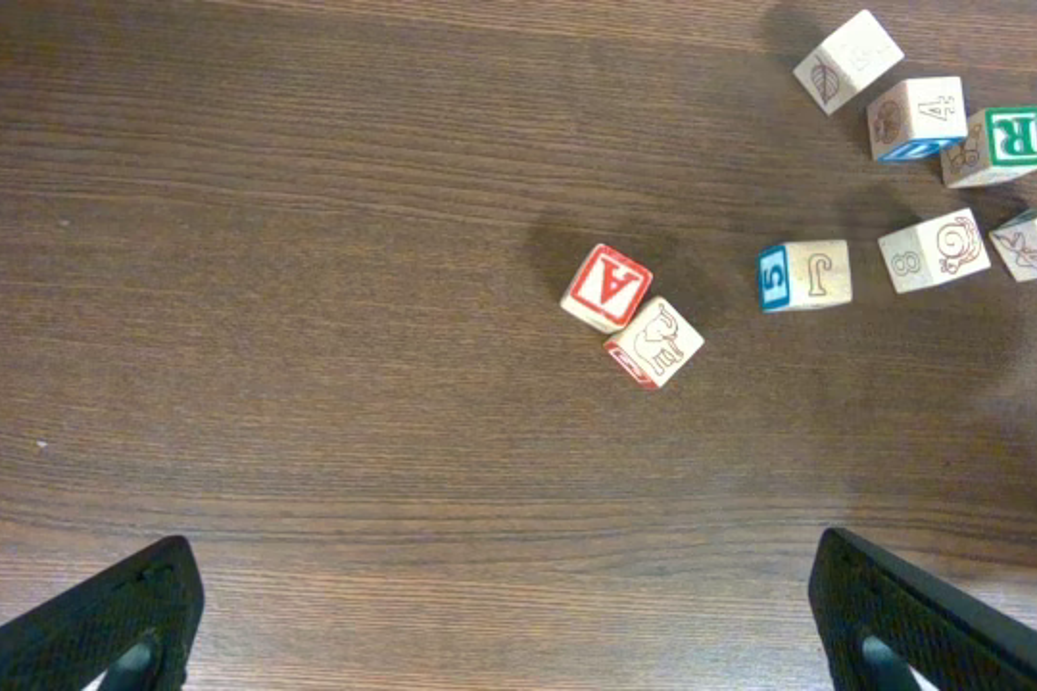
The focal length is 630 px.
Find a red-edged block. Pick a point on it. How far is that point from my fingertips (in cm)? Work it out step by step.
Where the fingertips would meet: at (504, 568), depth ≈ 9.5 cm
Red-edged block: at (605, 294), depth ≈ 28.6 cm
Ahead = object depth − fingertip depth = 28.6 − 9.5 = 19.1 cm
Right of the fingertips ≈ 4.4 cm
Down from the fingertips ≈ -5.8 cm
Distance = √(ahead² + right² + down²) = √(19.1² + 4.4² + (-5.8)²) = 20.4 cm
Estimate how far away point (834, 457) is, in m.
0.317
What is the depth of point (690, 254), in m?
0.322
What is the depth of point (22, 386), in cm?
29.7
